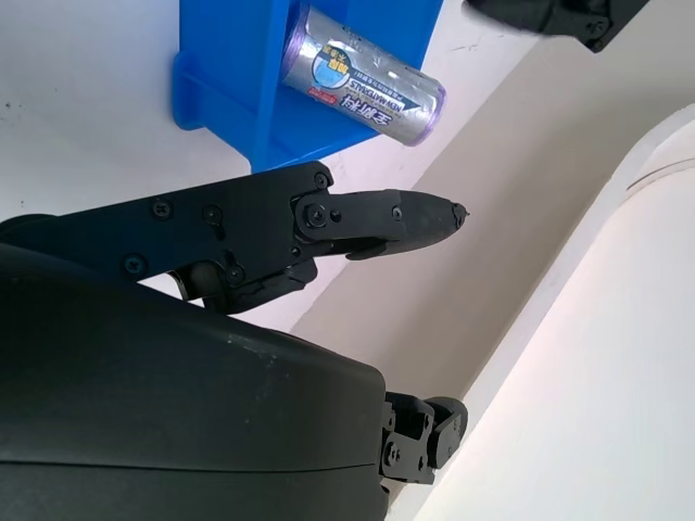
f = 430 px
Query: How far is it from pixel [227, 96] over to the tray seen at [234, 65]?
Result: Roughly 1.7 centimeters.
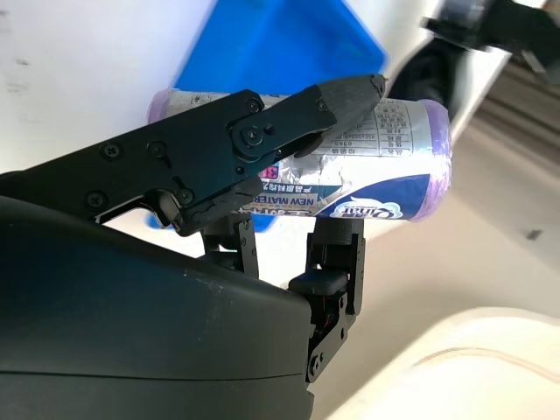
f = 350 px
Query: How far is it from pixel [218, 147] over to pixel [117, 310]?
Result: Roughly 4.3 centimeters.
